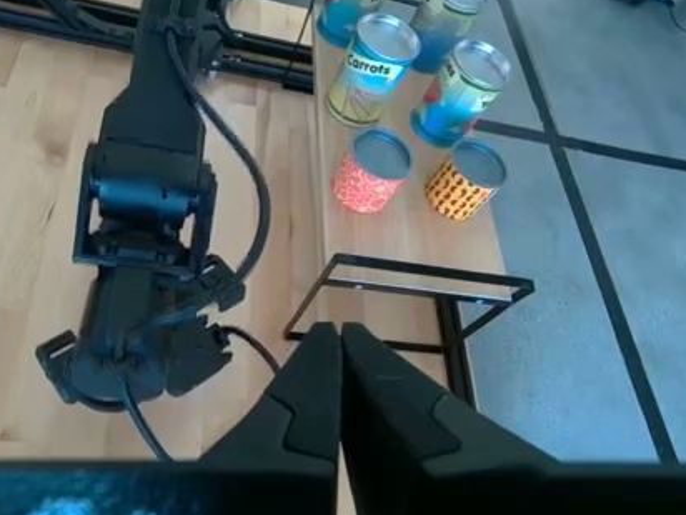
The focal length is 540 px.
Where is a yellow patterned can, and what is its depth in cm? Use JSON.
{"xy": [467, 180], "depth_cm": 53.1}
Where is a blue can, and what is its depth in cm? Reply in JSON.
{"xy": [340, 12], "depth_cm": 63.8}
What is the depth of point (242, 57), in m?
0.812
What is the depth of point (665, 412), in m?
1.760
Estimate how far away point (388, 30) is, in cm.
54.8
